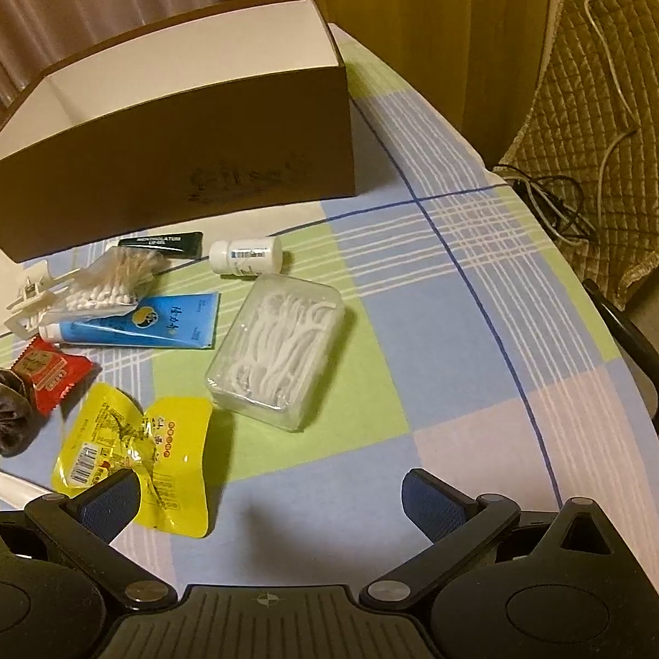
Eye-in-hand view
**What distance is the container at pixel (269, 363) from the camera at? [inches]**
Approx. 9.1 inches.

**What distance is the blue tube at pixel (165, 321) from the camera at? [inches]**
Approx. 11.0 inches.

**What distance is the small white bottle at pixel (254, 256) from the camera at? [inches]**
Approx. 10.6 inches.

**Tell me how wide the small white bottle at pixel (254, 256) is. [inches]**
Approx. 1.0 inches.

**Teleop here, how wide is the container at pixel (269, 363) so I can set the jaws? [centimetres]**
Approx. 6.1 centimetres.

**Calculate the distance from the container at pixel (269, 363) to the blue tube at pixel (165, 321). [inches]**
Approx. 3.6 inches.

